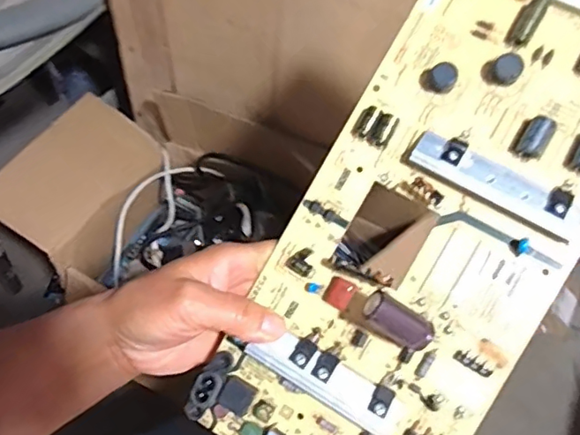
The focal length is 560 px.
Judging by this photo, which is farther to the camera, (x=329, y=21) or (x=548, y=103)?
(x=329, y=21)

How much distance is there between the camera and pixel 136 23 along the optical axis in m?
0.738

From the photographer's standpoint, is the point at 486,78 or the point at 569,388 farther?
the point at 569,388

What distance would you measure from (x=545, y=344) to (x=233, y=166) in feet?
2.172

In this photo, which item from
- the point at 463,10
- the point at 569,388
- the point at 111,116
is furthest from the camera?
the point at 569,388

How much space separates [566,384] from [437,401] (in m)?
0.782

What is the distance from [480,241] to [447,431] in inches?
4.14

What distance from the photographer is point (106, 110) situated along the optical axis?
824 mm

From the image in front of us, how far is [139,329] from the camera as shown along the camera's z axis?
0.306 metres

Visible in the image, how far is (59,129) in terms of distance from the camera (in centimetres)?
79.6

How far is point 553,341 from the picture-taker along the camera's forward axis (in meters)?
1.028

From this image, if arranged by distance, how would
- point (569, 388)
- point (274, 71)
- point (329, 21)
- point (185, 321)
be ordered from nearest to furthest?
point (185, 321)
point (329, 21)
point (274, 71)
point (569, 388)

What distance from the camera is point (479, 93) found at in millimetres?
324

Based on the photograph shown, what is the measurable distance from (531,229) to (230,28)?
46.5cm

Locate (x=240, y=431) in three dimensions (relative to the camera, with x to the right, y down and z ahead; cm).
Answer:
(-3.0, 12.6, 32.3)

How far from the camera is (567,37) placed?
319 millimetres

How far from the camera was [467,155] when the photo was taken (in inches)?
12.30

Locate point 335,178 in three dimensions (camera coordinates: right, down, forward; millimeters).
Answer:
(26, -22, 331)

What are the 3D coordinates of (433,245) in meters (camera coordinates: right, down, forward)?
(0.080, 0.016, 0.317)

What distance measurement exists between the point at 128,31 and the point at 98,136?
0.159 metres

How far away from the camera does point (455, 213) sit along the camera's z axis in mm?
317
